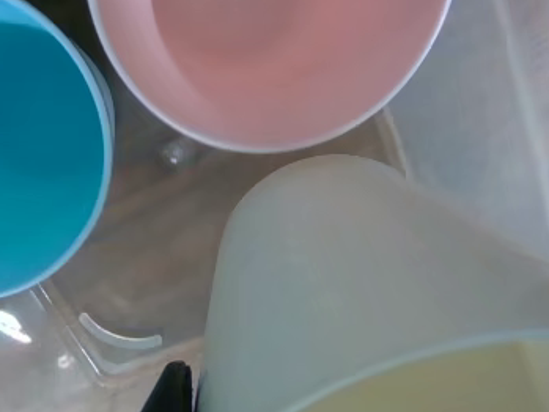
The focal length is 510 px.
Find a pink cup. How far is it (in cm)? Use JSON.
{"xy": [269, 19], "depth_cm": 18.9}
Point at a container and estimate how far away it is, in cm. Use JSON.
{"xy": [41, 357], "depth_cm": 23.7}
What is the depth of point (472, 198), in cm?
21.3
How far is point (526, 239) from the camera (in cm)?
21.9
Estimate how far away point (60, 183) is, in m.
0.203
